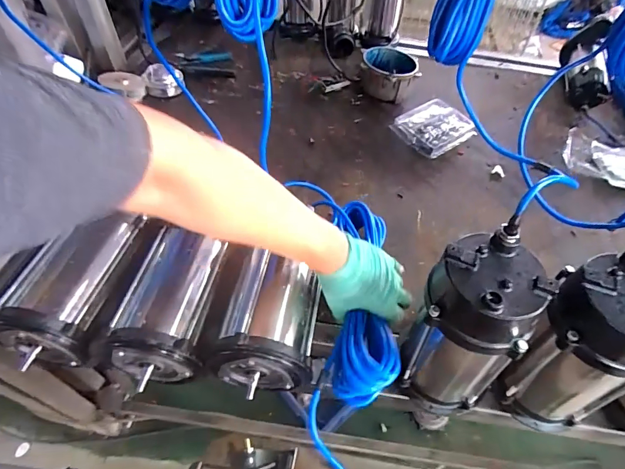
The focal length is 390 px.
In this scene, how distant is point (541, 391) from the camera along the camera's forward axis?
0.512m

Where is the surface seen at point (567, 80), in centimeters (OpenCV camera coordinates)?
(67.6, -40.8, 99.2)

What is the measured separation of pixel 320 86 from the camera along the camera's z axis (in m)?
1.012

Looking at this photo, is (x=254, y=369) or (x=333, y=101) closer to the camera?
(x=254, y=369)

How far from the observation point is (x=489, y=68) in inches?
43.25

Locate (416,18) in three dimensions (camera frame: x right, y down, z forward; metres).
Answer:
(0.656, -1.358, 2.433)

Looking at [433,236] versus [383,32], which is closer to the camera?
[433,236]

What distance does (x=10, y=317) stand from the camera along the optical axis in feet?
1.639

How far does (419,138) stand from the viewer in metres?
0.902

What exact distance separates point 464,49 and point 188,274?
18.85 inches

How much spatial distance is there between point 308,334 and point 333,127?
0.567 metres

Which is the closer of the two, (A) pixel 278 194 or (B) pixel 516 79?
(A) pixel 278 194

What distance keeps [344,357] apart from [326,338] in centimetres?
12.1

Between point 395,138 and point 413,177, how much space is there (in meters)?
0.134

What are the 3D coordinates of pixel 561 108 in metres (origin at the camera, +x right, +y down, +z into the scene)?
(0.652, -0.330, 0.981)

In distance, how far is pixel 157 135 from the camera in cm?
33.7

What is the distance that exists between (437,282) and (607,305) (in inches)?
6.80

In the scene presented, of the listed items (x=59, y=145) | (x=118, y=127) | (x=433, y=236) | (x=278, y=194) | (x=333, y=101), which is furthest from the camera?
(x=333, y=101)

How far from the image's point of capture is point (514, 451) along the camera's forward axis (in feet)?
4.125

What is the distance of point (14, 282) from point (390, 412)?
1.102 metres

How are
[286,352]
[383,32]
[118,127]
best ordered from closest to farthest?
[118,127]
[286,352]
[383,32]

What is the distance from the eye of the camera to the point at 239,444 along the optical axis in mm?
534

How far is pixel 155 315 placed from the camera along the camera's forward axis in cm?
52.7
